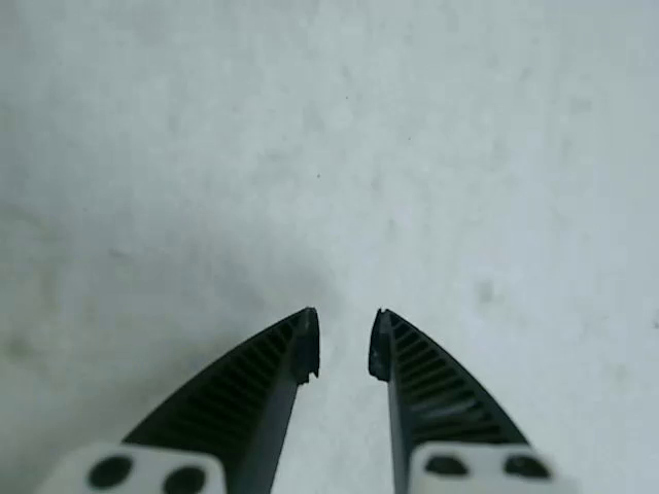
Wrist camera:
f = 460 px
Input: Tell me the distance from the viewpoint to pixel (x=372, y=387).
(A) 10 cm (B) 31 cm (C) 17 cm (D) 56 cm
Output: C
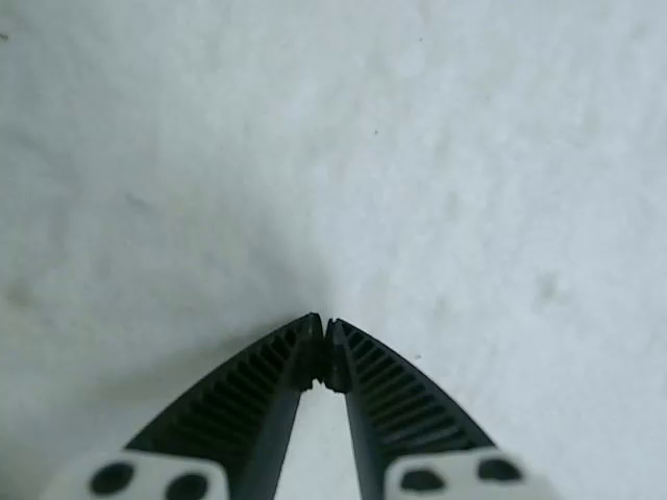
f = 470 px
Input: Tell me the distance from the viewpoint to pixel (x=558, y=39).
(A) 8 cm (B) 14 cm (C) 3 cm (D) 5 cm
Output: B
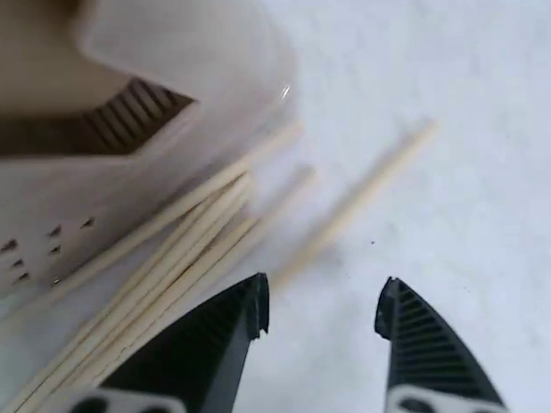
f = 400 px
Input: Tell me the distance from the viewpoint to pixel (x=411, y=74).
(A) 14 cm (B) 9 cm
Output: A
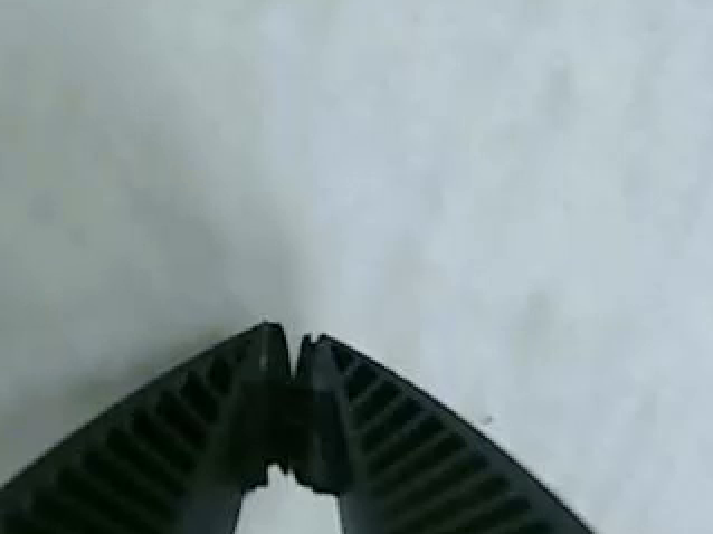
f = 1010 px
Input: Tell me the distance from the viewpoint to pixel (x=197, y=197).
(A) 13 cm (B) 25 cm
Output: A
